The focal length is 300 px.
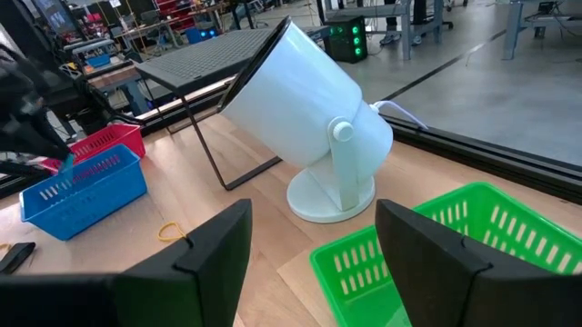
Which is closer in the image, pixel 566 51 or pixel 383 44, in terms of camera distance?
pixel 566 51

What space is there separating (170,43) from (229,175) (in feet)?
13.673

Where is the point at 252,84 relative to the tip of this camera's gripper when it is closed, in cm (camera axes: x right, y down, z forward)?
(-4.0, -7.9, 11.8)

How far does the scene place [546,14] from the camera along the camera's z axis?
2.615 metres

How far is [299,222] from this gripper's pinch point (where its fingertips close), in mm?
220

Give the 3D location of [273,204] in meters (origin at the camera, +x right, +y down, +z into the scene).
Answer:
(-0.021, 0.052, 0.362)

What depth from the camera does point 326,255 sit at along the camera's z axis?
0.696ft

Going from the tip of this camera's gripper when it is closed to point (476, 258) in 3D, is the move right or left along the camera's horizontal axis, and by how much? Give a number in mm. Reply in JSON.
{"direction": "right", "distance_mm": 30}

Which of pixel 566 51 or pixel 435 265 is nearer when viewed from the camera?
pixel 435 265

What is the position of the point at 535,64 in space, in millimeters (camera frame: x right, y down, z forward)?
(1845, -738, 2208)

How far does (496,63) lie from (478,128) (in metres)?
1.092

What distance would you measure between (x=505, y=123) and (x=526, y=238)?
187.0 cm

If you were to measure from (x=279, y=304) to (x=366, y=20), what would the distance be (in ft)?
12.830

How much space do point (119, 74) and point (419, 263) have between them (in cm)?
210.2

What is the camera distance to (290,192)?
0.359 meters

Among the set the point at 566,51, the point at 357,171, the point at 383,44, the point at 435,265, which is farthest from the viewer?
the point at 383,44

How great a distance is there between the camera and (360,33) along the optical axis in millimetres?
3106

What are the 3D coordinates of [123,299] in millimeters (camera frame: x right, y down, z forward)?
(-21, 17, 36)

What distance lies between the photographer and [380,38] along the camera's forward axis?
359.3cm

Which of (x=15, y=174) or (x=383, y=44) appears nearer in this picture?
(x=15, y=174)

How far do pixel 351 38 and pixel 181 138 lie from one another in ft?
9.564

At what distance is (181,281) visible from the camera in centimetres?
5.2

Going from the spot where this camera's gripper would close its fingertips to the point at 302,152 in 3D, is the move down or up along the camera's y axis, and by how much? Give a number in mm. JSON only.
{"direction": "up", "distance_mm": 28}

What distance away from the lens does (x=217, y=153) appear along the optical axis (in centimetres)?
51.7

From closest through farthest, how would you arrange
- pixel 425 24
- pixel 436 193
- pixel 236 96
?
pixel 236 96 < pixel 436 193 < pixel 425 24

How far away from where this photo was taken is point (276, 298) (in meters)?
0.254

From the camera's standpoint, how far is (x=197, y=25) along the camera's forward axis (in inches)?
158.49
